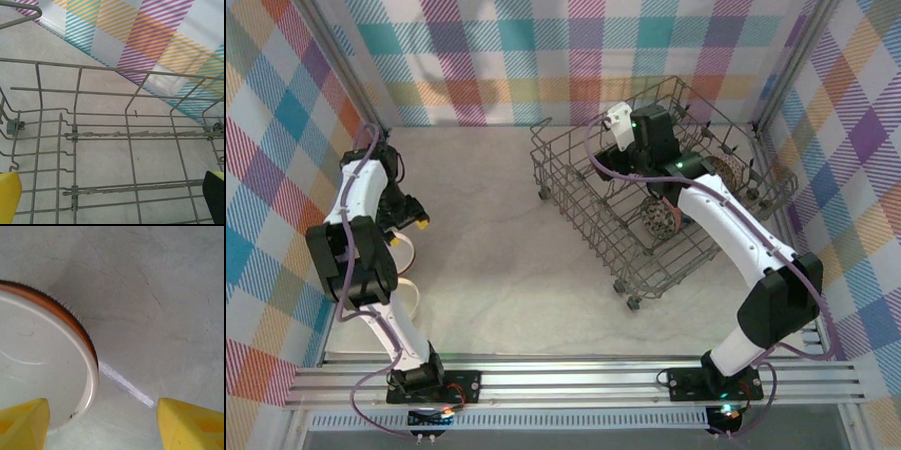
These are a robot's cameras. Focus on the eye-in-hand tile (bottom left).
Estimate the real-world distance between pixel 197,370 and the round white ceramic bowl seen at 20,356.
Approx. 16.9 cm.
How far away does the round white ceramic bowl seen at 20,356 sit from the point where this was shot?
Approx. 15.0 cm.
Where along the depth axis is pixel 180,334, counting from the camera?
Approx. 17.2 cm.
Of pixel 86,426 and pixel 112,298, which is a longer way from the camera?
Pixel 86,426.
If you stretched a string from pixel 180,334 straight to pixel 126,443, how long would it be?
Approx. 16.9 cm.
